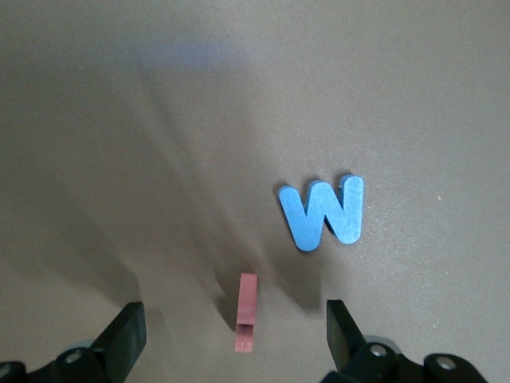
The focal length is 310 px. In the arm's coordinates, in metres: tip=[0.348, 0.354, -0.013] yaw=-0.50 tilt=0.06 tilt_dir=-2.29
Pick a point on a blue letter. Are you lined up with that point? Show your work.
Blue letter: at (340, 211)
Going straight down, the gripper lands at: (236, 305)
Gap right in the picture ~ 0.050 m
Gap up in the picture ~ 0.052 m
Picture right, in the arm's axes = (cos(yaw), sin(yaw)) = (cos(-0.50), sin(-0.50)) = (0.878, -0.479)
Picture up, in the arm's axes = (-sin(yaw), cos(yaw)) = (0.479, 0.878)
Move = gap right * picture right + gap up * picture up = 0.050 * (0.878, -0.479) + 0.052 * (0.479, 0.878) = (0.069, 0.022) m
Target = tip + move = (0.348, 0.354) + (0.069, 0.022) = (0.417, 0.376) m
Length of the move = sqrt(0.069**2 + 0.022**2) = 0.072 m
Lined up (within 0.02 m)? 0.072 >= 0.02, so no
